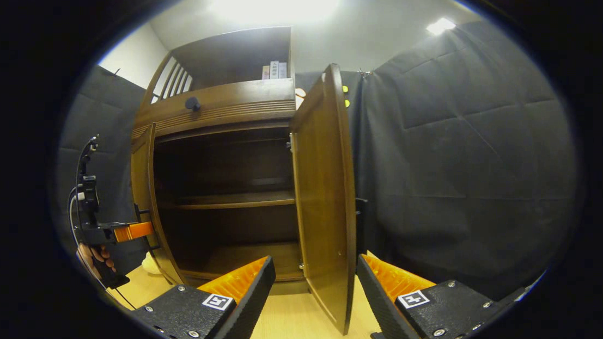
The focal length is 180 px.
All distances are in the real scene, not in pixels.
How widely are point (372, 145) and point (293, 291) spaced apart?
3.141 feet

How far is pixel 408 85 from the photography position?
2.305 ft

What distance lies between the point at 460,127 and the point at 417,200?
41.4 centimetres

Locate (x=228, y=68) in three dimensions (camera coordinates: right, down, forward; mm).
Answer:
(-388, -596, 709)

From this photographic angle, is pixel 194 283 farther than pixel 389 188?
No

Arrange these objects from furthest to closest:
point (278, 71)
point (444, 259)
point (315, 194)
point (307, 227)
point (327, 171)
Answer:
point (278, 71) → point (444, 259) → point (307, 227) → point (315, 194) → point (327, 171)

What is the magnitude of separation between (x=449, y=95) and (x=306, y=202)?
0.764 m

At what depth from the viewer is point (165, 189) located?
535 mm

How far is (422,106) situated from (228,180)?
0.969m

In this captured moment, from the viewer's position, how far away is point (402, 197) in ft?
2.401

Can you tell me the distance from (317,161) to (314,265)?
0.257 meters

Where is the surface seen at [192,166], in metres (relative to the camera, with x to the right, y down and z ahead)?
(-0.503, -0.023, 0.695)

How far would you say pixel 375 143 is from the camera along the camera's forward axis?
38.38 inches

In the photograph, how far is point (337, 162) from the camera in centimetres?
17.4

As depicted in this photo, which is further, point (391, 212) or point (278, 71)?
point (391, 212)

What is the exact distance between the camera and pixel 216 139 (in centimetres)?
51.8

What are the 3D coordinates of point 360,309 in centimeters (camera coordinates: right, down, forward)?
(15.8, 45.1, 32.3)

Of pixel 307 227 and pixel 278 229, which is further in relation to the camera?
pixel 278 229

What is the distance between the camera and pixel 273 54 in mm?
654

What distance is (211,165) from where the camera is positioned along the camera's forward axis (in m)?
0.705

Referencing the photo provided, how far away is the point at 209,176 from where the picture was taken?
2.307ft

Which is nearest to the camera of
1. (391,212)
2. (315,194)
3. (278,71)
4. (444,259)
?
(315,194)

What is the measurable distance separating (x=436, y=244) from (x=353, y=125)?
0.973 meters
